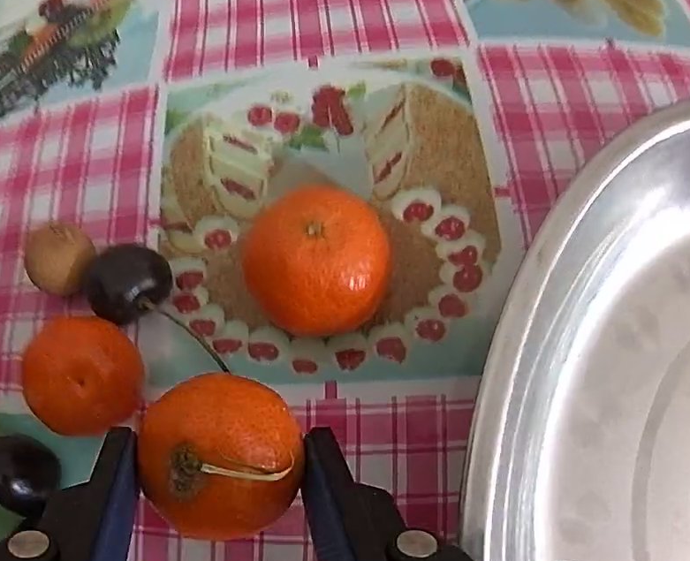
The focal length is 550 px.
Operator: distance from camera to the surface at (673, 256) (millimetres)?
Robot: 155 mm from the camera.
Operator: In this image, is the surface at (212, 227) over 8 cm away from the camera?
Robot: Yes
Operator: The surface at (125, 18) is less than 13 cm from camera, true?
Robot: No
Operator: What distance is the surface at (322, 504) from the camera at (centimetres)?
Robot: About 9.5 cm from the camera.
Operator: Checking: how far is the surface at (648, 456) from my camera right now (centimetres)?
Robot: The surface at (648, 456) sits about 13.8 cm away.
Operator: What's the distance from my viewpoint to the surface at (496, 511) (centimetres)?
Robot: Depth: 11.1 cm.
